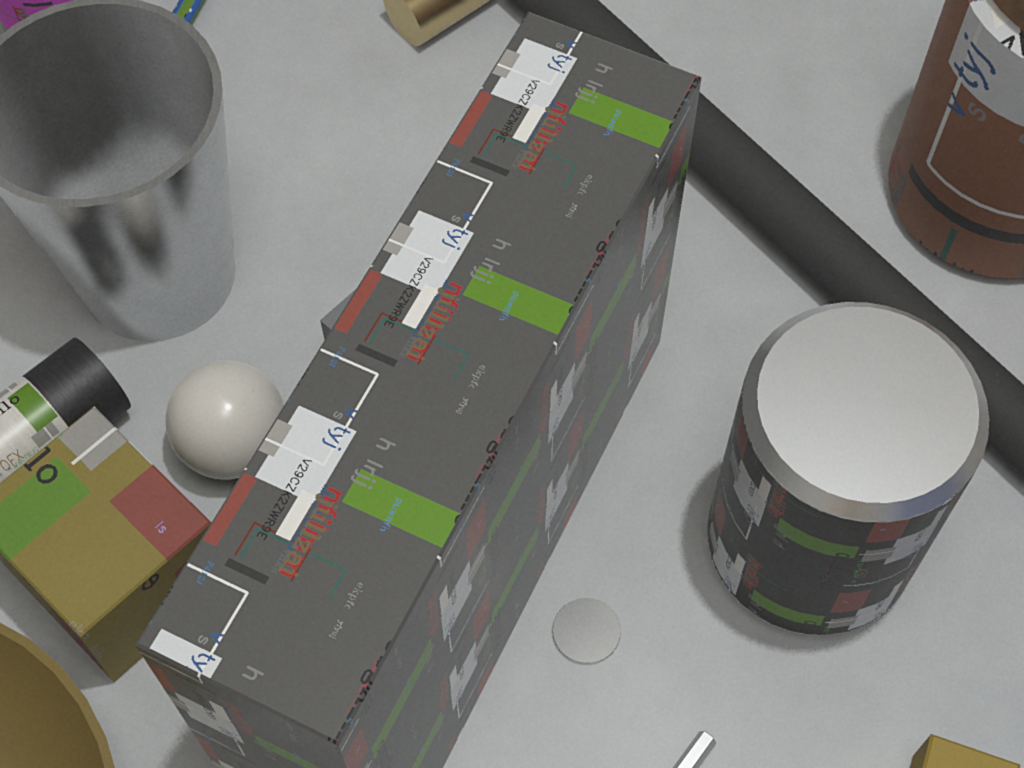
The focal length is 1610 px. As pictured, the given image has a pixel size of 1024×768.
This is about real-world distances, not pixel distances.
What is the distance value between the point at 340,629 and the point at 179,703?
0.217ft

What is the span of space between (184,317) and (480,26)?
18.8 centimetres

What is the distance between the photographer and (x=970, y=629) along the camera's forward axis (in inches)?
22.15

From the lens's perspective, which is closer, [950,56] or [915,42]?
[950,56]

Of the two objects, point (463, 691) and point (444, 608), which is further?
point (463, 691)

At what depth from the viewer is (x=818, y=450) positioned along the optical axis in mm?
473

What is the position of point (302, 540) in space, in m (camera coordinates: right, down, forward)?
(-0.053, 0.039, 0.406)

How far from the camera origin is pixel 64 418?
57.2cm

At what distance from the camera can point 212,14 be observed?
69.3cm

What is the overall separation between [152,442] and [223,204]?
9.4 cm

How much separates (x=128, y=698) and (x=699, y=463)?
0.22 m

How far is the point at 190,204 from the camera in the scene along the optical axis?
1.781ft

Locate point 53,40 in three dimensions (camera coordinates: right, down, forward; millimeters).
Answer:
(-159, -119, 559)

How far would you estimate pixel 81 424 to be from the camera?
1.791ft

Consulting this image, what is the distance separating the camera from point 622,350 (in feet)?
1.77

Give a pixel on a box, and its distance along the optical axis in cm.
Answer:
(440, 425), 42.0 cm

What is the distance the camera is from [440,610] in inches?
16.94

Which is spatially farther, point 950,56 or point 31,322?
point 31,322
